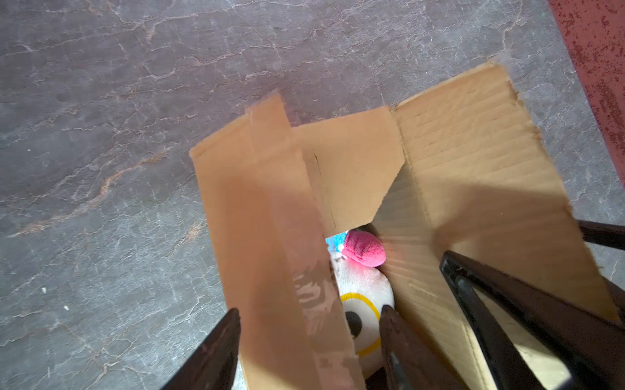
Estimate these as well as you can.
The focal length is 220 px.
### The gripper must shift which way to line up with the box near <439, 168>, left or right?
right

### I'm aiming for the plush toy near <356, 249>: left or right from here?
right

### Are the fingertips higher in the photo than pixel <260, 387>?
yes

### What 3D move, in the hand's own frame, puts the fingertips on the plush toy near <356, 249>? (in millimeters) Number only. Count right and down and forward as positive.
[44, 44, 95]

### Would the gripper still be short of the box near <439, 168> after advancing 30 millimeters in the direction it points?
yes

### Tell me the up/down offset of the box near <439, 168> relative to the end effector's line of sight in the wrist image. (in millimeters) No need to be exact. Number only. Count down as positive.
-39

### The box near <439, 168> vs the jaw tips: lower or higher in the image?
higher

